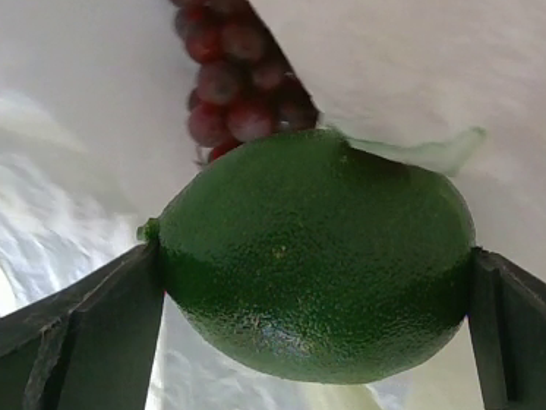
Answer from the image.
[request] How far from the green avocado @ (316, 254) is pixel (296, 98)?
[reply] 14.7 cm
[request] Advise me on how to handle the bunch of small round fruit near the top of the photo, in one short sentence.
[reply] Grip the bunch gently so that the small round fruit aren't crushed or pulled loose.
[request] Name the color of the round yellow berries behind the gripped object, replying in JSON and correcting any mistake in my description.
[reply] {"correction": "The round berries are not yellow.", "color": "dark red"}
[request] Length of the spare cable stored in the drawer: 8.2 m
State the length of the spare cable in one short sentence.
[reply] The spare cable is 8.2 m long.
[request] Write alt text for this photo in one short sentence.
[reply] A gripper holds a dark green oval fruit-like object above a pale surface, with a bunch of dark red grape-like fruit behind it.
